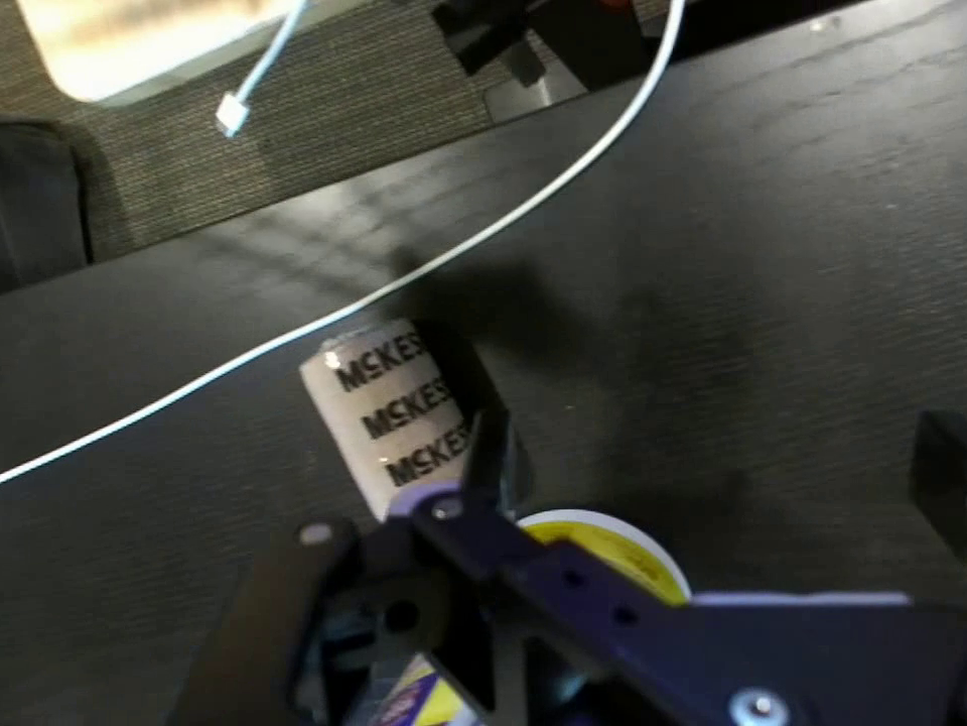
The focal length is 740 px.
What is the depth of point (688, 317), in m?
0.316
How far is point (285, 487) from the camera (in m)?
0.363
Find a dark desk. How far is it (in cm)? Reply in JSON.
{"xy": [788, 253], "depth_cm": 30.5}
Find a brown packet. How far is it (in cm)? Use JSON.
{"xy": [385, 408], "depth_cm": 29.4}
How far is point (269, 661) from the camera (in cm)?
8.3
